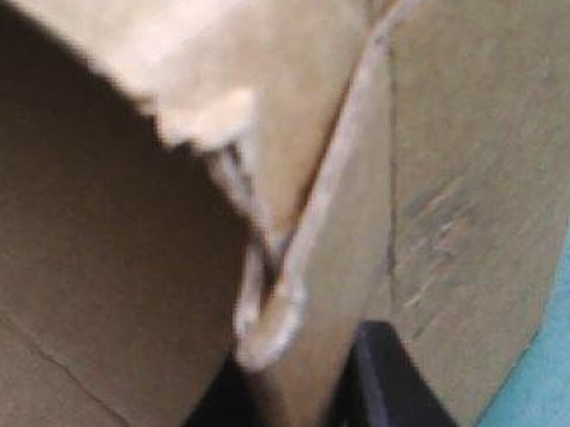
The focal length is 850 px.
Prompt: Along the camera's depth axis, how much farther is pixel (16, 193) than pixel (229, 68)? Report lengths in inches. Number only.
Response: 8.5

Prompt: Along the camera's depth axis, how much farther is pixel (116, 297) than pixel (414, 379)? Report lengths in inches. Number only.
Response: 6.5

Prompt: Along the camera's depth axis, how much farther is pixel (42, 410) than pixel (269, 305)? Report lengths in inches. Number only.
Response: 6.6

